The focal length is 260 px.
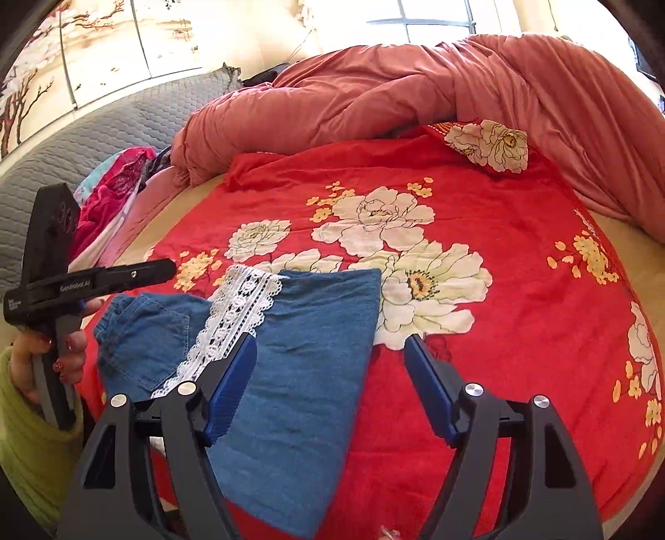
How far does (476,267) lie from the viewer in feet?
0.79

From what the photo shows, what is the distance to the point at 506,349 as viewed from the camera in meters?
0.17

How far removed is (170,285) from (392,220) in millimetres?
355

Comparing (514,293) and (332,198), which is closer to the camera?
(514,293)

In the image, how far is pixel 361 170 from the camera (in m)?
0.47

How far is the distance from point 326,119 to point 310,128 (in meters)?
0.04

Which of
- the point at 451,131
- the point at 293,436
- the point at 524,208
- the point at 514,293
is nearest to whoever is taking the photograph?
the point at 293,436

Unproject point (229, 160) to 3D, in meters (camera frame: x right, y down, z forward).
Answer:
(-0.311, -0.353, 0.691)

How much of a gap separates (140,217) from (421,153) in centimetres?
86.6

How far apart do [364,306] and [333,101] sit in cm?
51.4

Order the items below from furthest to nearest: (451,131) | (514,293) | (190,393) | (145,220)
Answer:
(145,220)
(451,131)
(514,293)
(190,393)

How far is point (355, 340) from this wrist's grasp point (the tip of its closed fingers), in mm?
66

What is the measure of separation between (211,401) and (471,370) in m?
0.18

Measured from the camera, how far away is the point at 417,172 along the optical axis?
16.54 inches

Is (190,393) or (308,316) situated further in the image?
(308,316)

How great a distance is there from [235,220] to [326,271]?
25.7cm

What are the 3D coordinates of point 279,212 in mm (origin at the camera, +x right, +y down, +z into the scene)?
(-90, -110, 438)

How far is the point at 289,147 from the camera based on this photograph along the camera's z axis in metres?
0.56

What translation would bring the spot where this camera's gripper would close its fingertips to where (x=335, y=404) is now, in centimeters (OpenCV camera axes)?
(0.2, 5.3, 3.1)

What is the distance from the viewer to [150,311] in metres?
0.25

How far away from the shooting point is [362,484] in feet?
0.39

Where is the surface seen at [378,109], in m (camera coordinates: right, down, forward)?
(0.100, -0.342, 0.444)

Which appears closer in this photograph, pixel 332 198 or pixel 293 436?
pixel 293 436

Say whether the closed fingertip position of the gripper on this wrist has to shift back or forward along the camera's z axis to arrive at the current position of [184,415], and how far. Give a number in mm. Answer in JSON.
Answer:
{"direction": "back", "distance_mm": 70}

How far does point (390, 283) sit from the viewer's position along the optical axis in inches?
10.02

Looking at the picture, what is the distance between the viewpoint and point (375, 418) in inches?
6.10

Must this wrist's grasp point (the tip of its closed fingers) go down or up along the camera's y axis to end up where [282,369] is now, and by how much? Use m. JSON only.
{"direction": "down", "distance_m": 0.037}
